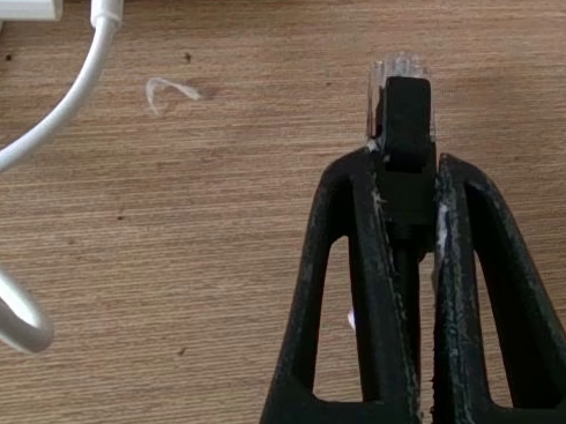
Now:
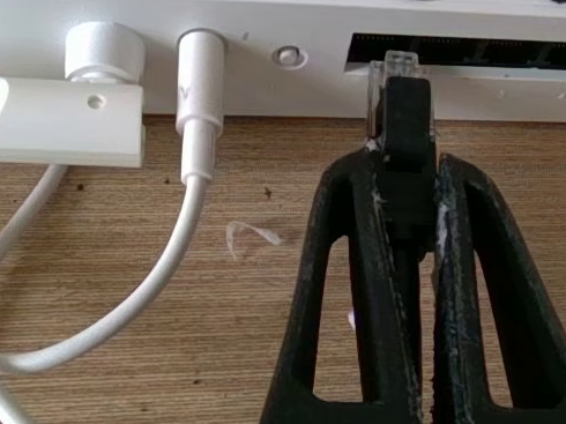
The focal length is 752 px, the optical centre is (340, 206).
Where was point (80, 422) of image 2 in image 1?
[11, 254]
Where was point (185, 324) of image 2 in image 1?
[109, 170]
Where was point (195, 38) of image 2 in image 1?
out of view
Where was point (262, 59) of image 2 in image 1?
out of view
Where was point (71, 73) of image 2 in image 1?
out of view
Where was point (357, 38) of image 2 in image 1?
out of view
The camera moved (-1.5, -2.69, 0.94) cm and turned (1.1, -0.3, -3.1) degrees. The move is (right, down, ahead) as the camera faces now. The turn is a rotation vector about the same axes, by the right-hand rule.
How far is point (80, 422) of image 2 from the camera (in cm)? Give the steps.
Same point in image 1: (11, 254)
Lens distortion: small
With the camera's turn undone = (11, 254) rotated by (-1.1, 0.3, 3.1) degrees = (13, 251)
Shift in y = 251 - 422 = -171 px
Pixels from centre = 251 - 206 = 45 px
Depth = (focal length × move down - pixels from centre × move ahead) / shift = (752 × (-2.69) - 45 × 0.94) / (-171) = (-2022.88 - 42.3) / (-171) = -2065.18 / (-171) = 12.1 cm
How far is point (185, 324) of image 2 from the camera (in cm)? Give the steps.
Same point in image 1: (109, 170)
Lens distortion: small
With the camera's turn undone = (109, 170) rotated by (-1.1, 0.3, 3.1) degrees = (115, 172)
Shift in y = 172 - 324 = -152 px
Pixels from centre = 172 - 206 = -34 px
Depth = (focal length × move down - pixels from centre × move ahead) / shift = (752 × (-2.69) - (-34) × 0.94) / (-152) = (-2022.88 - (-31.96)) / (-152) = -1990.92 / (-152) = 13.1 cm
